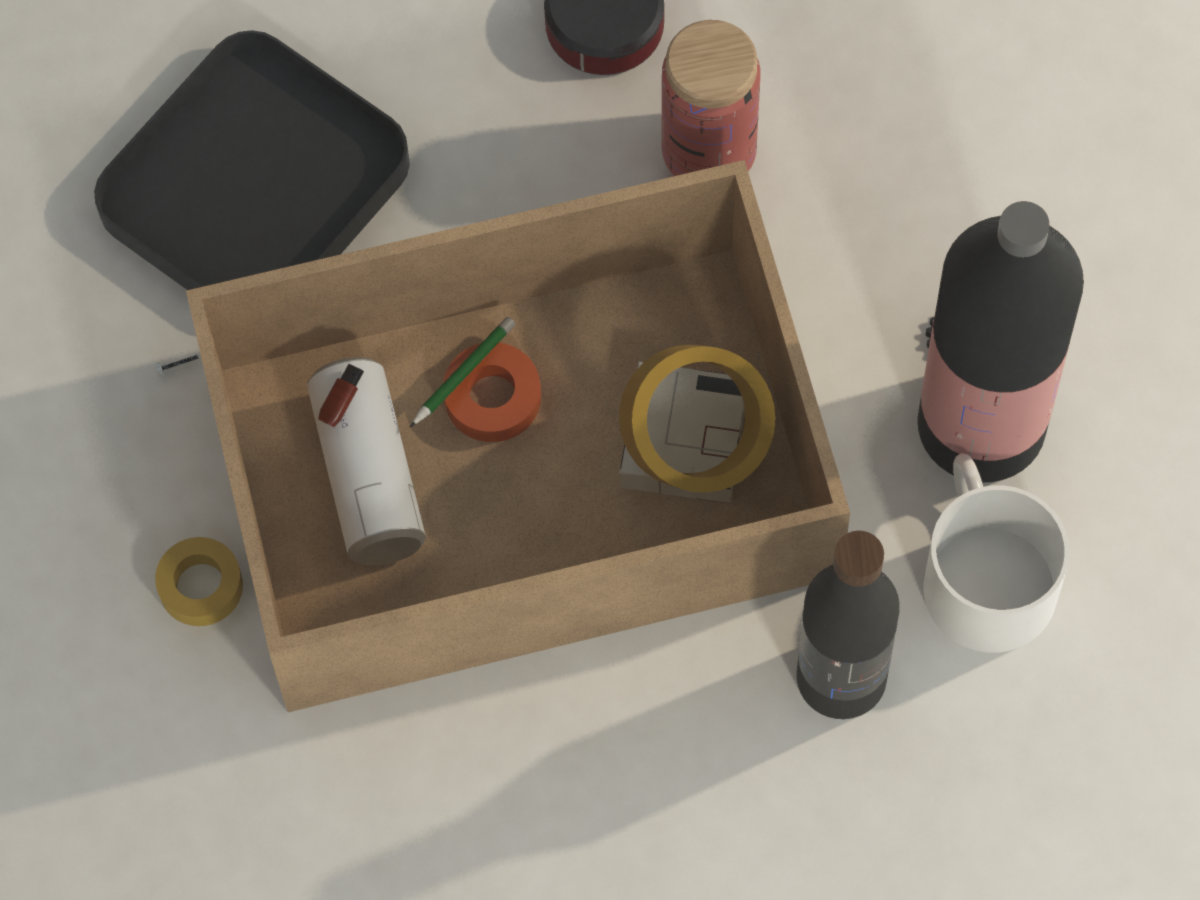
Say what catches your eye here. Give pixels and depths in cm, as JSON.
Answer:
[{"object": "box", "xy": [689, 430], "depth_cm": 241.9}, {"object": "bottle", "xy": [848, 630], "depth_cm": 222.9}]

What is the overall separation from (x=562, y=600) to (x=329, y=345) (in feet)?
0.93

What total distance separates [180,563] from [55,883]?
0.23m

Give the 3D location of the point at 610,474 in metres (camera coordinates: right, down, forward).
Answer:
(0.007, 0.017, 2.437)

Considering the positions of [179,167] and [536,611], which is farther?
[179,167]

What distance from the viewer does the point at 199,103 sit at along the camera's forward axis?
8.363 ft

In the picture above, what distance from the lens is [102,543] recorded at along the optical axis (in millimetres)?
2427

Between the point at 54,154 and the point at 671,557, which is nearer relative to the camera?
the point at 671,557

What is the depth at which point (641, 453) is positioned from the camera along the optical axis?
2345 millimetres

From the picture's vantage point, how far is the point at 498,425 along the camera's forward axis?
2431 millimetres

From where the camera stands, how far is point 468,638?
7.663 feet

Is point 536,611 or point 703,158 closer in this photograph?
point 536,611

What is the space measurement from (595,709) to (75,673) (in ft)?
1.14

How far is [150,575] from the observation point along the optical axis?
2.42 metres

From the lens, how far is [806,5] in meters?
2.58

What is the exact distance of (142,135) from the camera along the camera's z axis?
2.52m

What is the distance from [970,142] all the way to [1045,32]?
0.341ft

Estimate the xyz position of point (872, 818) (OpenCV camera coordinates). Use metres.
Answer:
(0.178, 0.240, 2.346)
